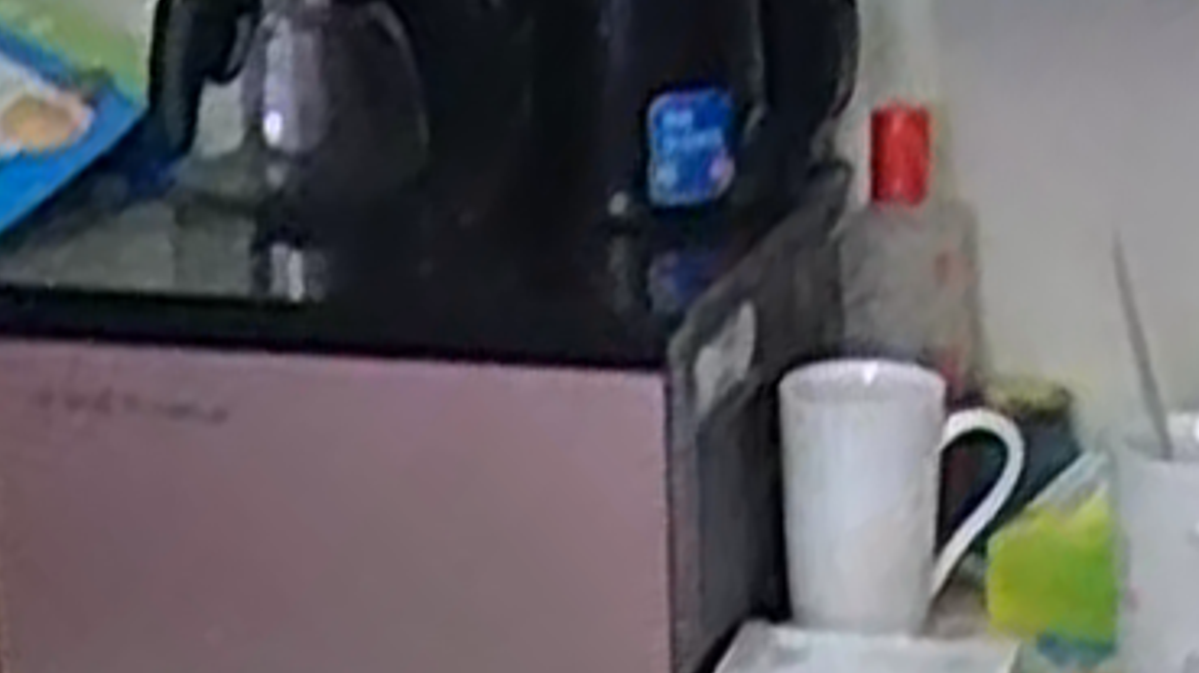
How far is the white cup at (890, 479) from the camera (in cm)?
120.5
